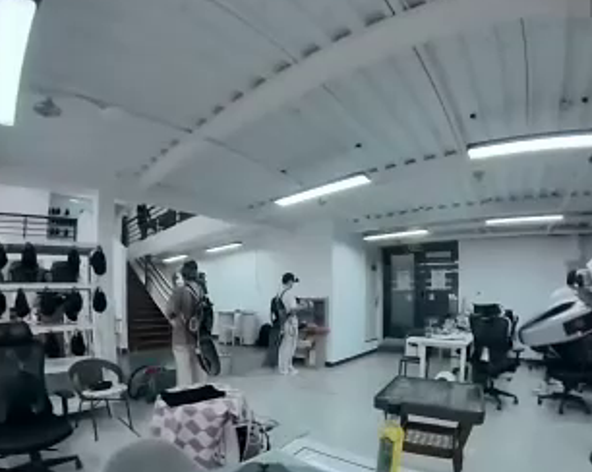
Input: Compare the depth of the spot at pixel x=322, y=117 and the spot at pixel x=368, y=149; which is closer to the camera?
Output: spot at pixel x=322, y=117
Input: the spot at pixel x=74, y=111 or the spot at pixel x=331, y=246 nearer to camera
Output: spot at pixel x=74, y=111
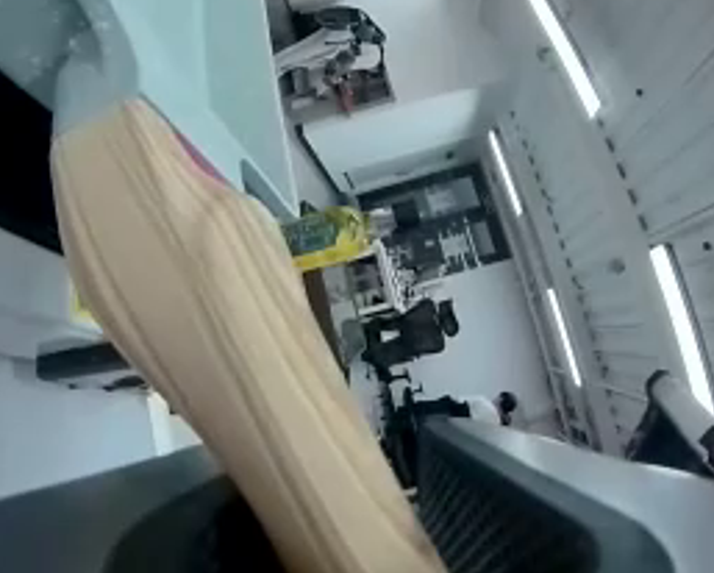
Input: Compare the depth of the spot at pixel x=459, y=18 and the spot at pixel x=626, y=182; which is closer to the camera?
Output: spot at pixel x=626, y=182
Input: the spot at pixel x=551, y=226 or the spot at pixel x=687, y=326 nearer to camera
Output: spot at pixel x=687, y=326
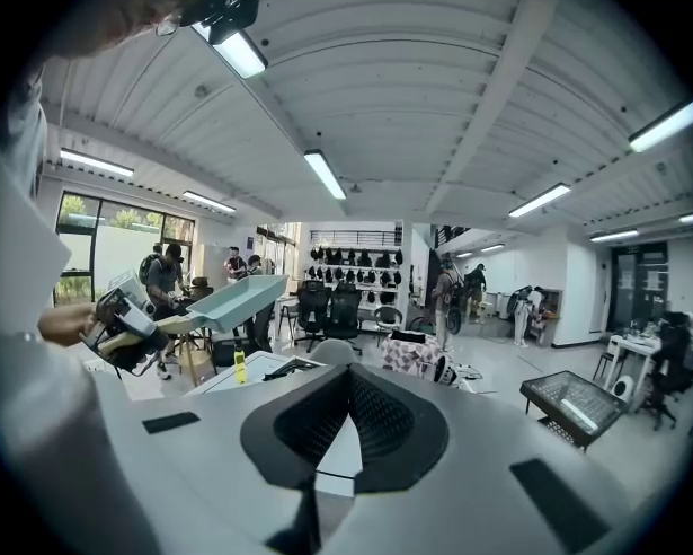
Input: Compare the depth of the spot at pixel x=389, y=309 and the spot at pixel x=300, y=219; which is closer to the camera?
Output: spot at pixel x=389, y=309
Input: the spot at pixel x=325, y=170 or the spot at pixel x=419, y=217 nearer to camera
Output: spot at pixel x=325, y=170
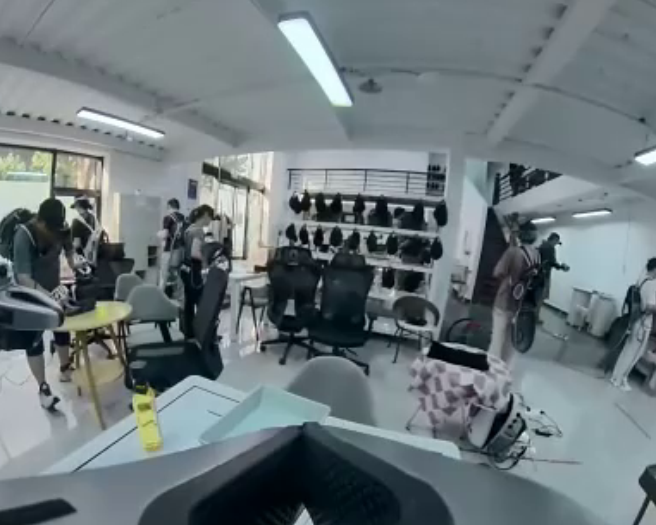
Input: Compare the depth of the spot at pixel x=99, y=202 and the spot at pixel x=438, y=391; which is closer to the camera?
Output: spot at pixel x=438, y=391
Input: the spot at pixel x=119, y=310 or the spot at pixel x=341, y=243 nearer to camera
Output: spot at pixel x=119, y=310
